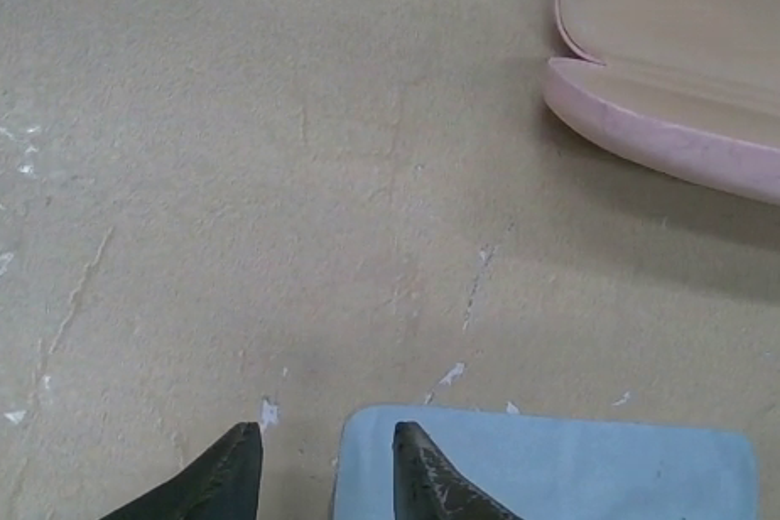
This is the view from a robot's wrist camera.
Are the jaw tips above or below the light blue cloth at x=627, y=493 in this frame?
above
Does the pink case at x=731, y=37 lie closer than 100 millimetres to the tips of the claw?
no
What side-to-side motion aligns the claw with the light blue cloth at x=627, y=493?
right: 89 millimetres
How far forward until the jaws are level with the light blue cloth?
15 millimetres
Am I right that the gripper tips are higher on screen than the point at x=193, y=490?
yes
